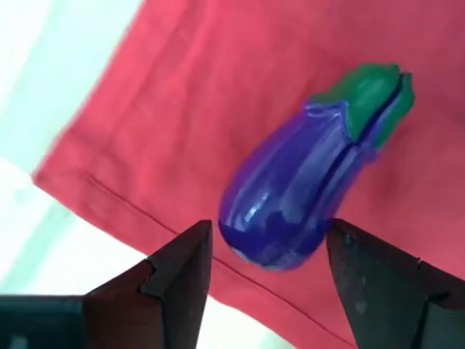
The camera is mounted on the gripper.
**To point directly at the purple toy eggplant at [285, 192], which way does the arm need to shift in the wrist camera view, upward or downward?**
Up

